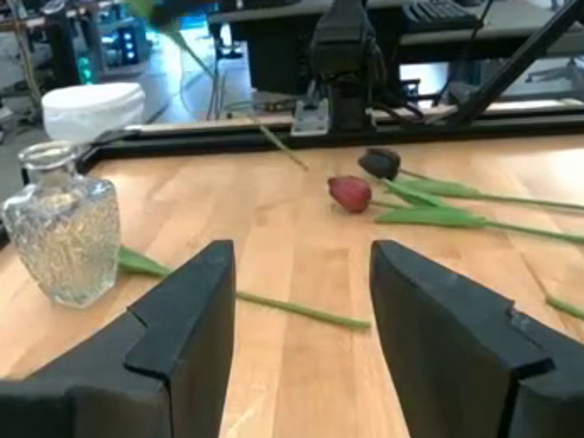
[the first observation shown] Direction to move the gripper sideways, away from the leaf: left.
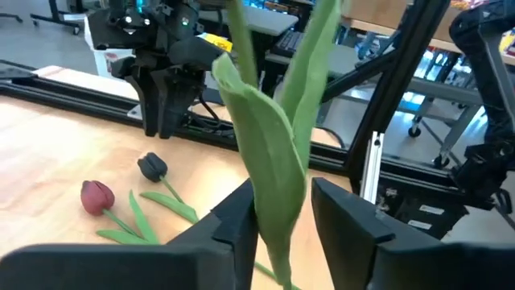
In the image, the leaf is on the left.
